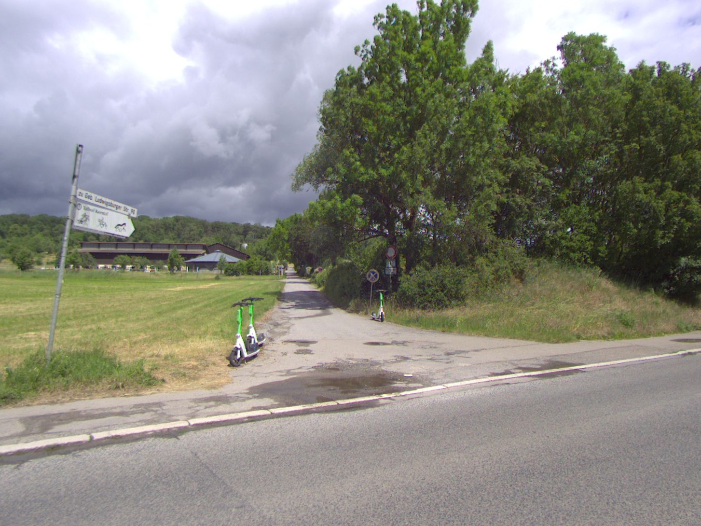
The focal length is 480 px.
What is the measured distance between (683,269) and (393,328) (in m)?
13.6

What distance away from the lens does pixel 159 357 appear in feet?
28.5

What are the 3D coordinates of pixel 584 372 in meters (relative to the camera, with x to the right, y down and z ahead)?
(4.01, 1.83, 8.52)

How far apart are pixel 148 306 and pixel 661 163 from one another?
22408 mm

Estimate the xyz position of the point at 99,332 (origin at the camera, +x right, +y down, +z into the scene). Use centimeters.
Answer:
(-641, 170, 1161)

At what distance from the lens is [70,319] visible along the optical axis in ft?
48.3

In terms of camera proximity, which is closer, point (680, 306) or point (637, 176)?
point (680, 306)

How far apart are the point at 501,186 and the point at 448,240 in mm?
3001

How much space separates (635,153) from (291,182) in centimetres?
2014

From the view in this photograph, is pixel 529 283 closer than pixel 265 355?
No

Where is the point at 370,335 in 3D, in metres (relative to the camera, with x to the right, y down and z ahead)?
(0.54, 1.91, 13.18)

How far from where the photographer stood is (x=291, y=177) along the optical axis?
33.3 meters

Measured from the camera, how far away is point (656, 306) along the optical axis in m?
17.7

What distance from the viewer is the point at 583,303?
672 inches

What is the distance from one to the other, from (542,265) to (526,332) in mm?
6768

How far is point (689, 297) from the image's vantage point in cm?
2123

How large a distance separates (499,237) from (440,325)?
633 centimetres

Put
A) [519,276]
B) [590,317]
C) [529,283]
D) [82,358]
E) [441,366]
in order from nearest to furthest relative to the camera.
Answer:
1. [82,358]
2. [441,366]
3. [590,317]
4. [529,283]
5. [519,276]

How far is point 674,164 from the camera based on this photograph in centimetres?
1956

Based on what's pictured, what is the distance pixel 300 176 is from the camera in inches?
1285

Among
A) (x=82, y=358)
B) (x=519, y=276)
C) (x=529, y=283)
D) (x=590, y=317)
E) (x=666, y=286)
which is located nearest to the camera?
(x=82, y=358)

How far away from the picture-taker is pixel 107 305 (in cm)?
2026

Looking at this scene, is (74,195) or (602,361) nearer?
(74,195)
